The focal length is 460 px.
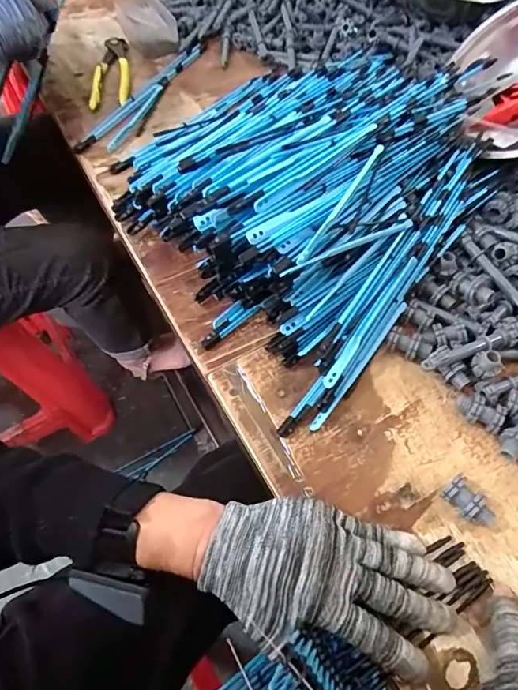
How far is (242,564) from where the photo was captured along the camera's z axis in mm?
313

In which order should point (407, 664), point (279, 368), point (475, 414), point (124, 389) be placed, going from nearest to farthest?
point (407, 664) < point (475, 414) < point (279, 368) < point (124, 389)

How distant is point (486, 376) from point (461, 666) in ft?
0.68

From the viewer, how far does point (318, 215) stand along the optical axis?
1.289ft

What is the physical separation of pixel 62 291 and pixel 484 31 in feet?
2.26

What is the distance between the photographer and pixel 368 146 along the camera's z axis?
413 millimetres

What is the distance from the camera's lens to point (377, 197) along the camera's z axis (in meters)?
0.42

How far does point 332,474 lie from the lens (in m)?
0.36

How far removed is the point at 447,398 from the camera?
1.275ft

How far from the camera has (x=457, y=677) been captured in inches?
11.47

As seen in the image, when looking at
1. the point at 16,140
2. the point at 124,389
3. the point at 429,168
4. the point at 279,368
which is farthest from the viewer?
the point at 124,389

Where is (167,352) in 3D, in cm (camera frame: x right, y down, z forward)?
(-20.2, 1.7, 106.4)

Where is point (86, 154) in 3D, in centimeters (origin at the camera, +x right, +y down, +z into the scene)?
(-21.0, -23.5, 58.3)

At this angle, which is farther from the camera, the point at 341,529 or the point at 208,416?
the point at 208,416

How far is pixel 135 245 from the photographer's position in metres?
0.50

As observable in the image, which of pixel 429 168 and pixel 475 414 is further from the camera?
pixel 429 168

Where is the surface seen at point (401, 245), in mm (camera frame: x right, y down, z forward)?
(133, -92, 418)

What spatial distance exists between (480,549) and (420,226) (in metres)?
0.28

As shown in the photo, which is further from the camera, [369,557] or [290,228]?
[290,228]

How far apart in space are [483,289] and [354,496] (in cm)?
21.7

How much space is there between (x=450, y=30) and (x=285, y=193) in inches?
19.22

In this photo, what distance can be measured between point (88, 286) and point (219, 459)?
1.379ft

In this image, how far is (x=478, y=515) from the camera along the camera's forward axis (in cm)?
32.4
